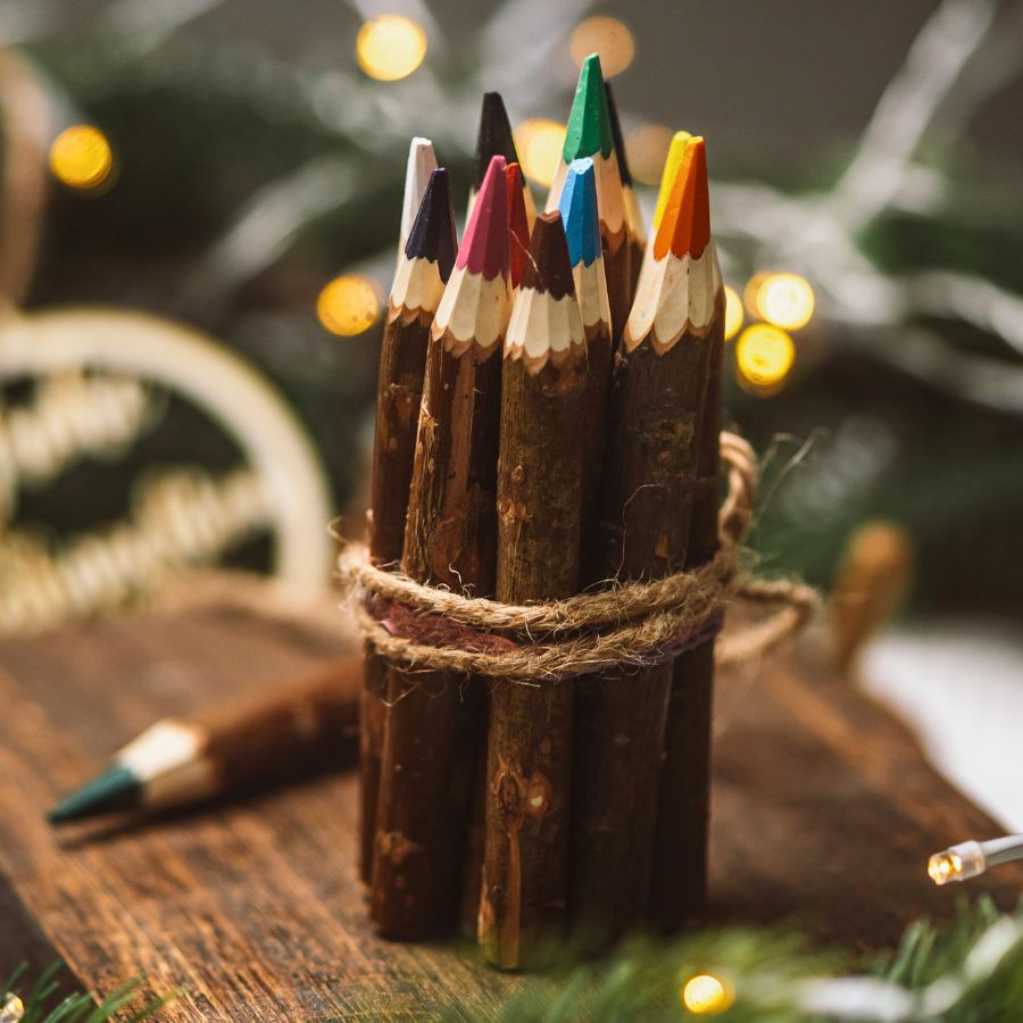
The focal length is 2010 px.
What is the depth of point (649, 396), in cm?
22.7
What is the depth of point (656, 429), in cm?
22.9
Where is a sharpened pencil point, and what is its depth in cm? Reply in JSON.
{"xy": [687, 207], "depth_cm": 22.1}
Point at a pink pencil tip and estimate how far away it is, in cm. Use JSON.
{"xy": [488, 226], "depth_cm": 22.0}
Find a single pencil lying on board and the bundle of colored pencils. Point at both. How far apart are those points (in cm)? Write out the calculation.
Single pencil lying on board: at (230, 747), depth: about 28.8 cm
Bundle of colored pencils: at (546, 512), depth: about 22.8 cm
Difference across the image: about 5.6 cm
Depth difference = 28.8 - 22.8 = 6.0 cm
Distance = sqrt(difference across the image^2 + depth difference^2) = sqrt(5.6^2 + 6.0^2) = 8.2 cm
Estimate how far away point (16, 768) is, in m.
0.295
